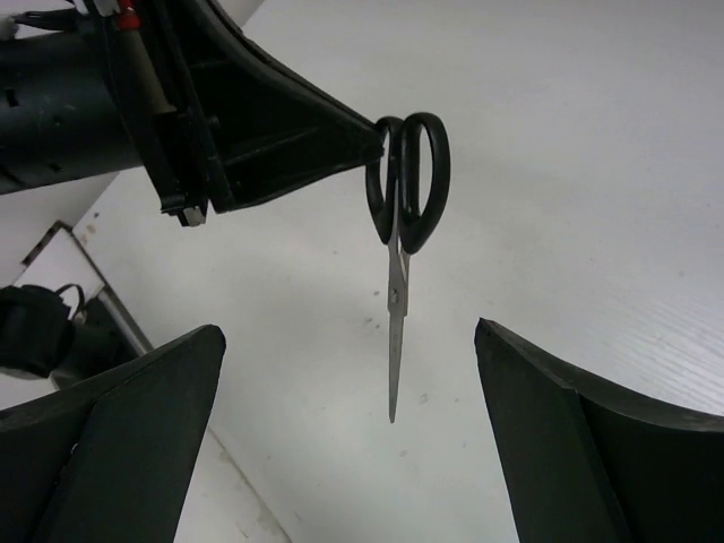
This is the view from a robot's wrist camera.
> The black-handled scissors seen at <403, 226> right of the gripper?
yes
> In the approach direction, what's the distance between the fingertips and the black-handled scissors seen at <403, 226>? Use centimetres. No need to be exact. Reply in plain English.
The fingertips would draw level with the black-handled scissors seen at <403, 226> after a forward move of 7 cm.
